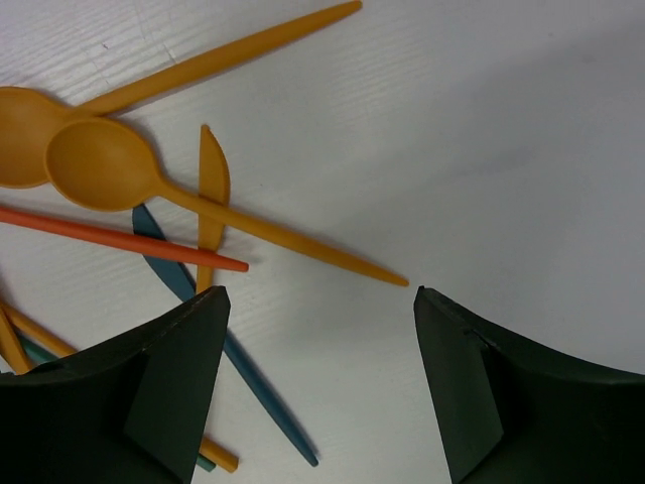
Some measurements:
Q1. please estimate depth for the orange spoon at (105,166)
A1. Roughly 0.173 m.

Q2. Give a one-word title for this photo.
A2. Utensils

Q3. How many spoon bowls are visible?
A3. Two spoon bowls

Q4. Where along the depth axis is the teal utensil at (259,387), counting from the camera?
A4. The teal utensil at (259,387) sits about 0.222 m away.

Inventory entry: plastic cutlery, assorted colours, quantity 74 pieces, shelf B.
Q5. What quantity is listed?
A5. 74 pieces

Q6. Tell me how far into the scene the spot at pixel (492,168) sits, measured from the camera.
A6. About 0.187 m.

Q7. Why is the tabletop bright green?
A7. The tabletop isn't green; it is a pale greyish white.

